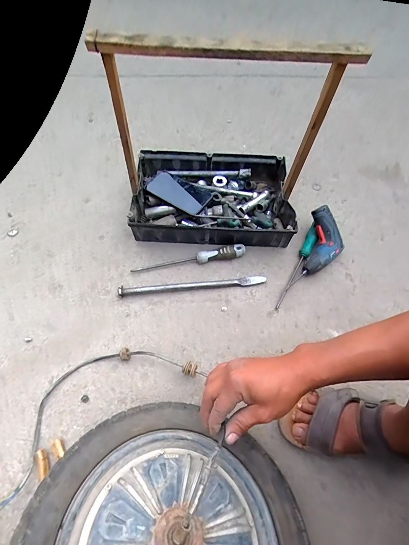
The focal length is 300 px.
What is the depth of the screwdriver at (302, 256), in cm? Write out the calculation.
Opposite edges: (315, 229), (275, 310)
Actual size across the view ≈ 20.4 cm
Size in the image = √((315 − 275)² + (310 − 229)²) = 90 px
Depth = focal length × actual size ÷ size in the image = 300 × 20.4 ÷ 90 = 68.0 cm
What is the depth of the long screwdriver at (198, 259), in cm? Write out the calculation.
Opposite edges: (131, 270), (245, 250)
Actual size across the view ≈ 25.7 cm
Size in the image = √((245 − 131)² + (270 − 250)²) = 116 px
Depth = focal length × actual size ÷ size in the image = 300 × 25.7 ÷ 116 = 66.5 cm
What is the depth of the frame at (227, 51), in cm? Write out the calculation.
Opposite edges: (85, 41), (371, 56)
Actual size across the view ≈ 49.7 cm
Size in the image = √((371 − 85)² + (56 − 41)²) = 286 px
Depth = focal length × actual size ÷ size in the image = 300 × 49.7 ÷ 286 = 52.1 cm
